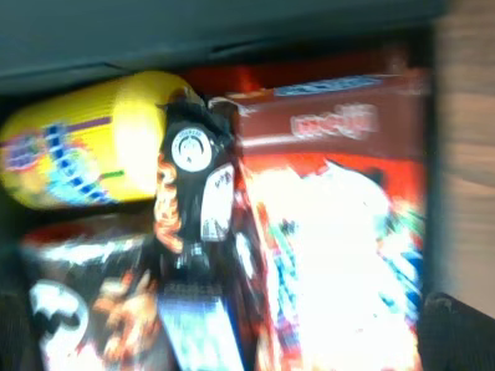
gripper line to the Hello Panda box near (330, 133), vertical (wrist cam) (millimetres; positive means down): -31
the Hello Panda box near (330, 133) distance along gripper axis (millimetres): 49
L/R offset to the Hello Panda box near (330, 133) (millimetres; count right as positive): +34
